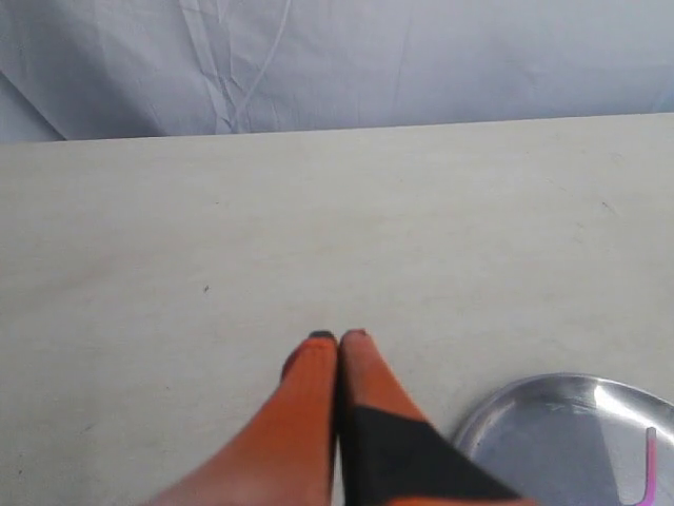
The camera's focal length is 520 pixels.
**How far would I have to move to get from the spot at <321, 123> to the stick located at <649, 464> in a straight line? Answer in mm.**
571

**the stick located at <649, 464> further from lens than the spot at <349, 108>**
No

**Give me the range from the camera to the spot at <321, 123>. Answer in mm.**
775

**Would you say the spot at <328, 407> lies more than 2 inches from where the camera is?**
Yes

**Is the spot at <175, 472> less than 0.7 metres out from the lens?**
Yes

